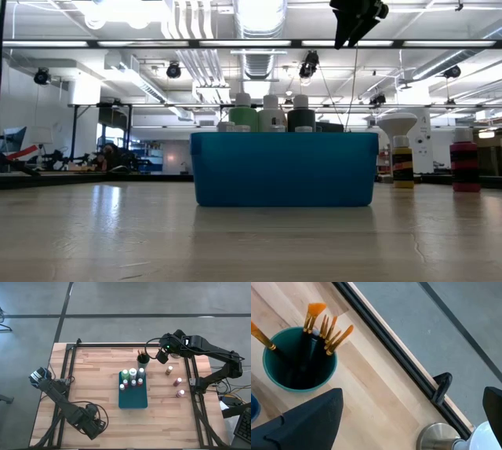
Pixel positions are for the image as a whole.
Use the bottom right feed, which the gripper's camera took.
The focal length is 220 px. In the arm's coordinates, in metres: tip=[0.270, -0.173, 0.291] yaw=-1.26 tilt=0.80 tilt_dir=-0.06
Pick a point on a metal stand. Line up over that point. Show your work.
Metal stand: at (439, 447)
Going straight down, the gripper lands at: (344, 432)
Gap right in the picture ≈ 0.177 m
Gap up in the picture ≈ -0.024 m
Picture right, in the arm's axes = (cos(yaw), sin(yaw)) = (cos(-1.26), sin(-1.26)) = (0.306, -0.952)
Picture up, in the arm's axes = (-sin(yaw), cos(yaw)) = (0.952, 0.306)
Move = gap right · picture right + gap up · picture up = 0.177 · (0.306, -0.952) + (-0.024) · (0.952, 0.306) = (0.031, -0.176) m
Goal = tip + move = (0.270, -0.173) + (0.031, -0.176) = (0.301, -0.349) m
Length of the move = √(0.031² + (-0.176)²) = 0.179 m
Lined up before the move (within 0.02 m)? 0.179 ≥ 0.02, so no
